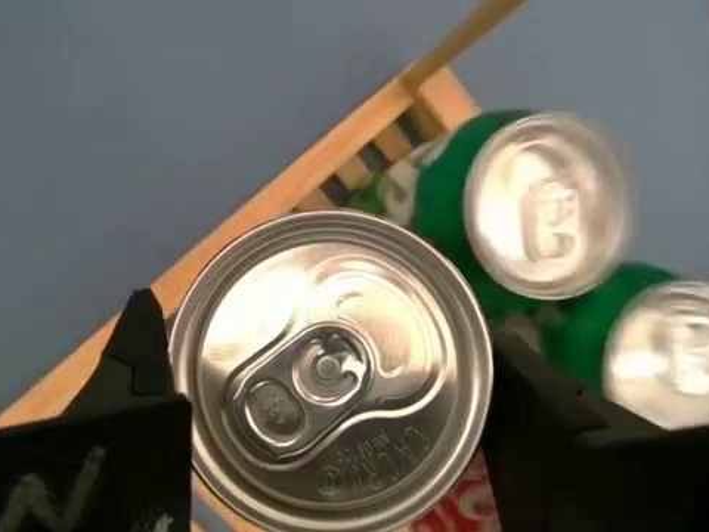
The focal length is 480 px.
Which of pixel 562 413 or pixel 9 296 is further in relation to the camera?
pixel 9 296

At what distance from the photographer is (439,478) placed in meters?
0.083

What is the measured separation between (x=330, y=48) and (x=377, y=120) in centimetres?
5.0

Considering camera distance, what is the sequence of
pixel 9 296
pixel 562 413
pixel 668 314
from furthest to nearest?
pixel 9 296
pixel 668 314
pixel 562 413

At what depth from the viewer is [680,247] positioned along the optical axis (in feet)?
1.077

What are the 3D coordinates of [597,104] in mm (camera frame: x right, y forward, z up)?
(150, 307, 100)

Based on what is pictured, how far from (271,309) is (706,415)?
14.6cm

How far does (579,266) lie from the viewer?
0.144 metres

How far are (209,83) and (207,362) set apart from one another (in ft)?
0.624

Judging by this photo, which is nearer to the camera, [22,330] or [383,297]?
[383,297]

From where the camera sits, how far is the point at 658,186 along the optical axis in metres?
0.323

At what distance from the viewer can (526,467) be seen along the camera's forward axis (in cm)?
7.9

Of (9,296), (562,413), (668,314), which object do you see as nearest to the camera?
(562,413)

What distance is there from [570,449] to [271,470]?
47 millimetres

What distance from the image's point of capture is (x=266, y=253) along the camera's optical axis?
0.087 metres

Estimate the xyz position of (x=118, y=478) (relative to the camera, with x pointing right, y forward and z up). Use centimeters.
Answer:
(-2.8, 5.5, -2.5)

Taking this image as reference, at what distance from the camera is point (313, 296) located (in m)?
0.086

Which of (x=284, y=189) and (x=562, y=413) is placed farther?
(x=284, y=189)

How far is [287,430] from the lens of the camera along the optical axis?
8.3 centimetres

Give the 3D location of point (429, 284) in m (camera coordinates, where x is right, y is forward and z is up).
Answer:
(0.013, 0.087, -0.003)

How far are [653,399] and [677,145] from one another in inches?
9.65

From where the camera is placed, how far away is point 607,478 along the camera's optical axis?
6.1 cm

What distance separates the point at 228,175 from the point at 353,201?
0.216 feet
